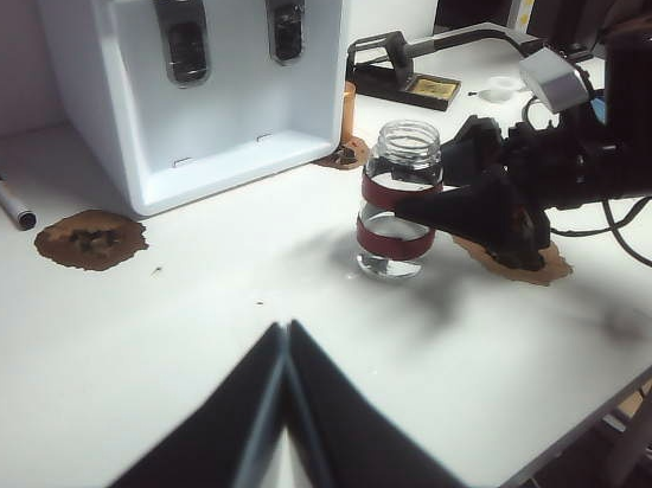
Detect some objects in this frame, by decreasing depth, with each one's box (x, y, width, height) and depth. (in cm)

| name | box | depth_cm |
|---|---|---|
| white plastic cap | [480, 76, 44, 27] | 74.7 |
| brown cork coaster | [313, 136, 57, 35] | 63.8 |
| brown cork coaster | [34, 210, 114, 61] | 51.2 |
| brown cork coaster | [453, 236, 120, 51] | 47.6 |

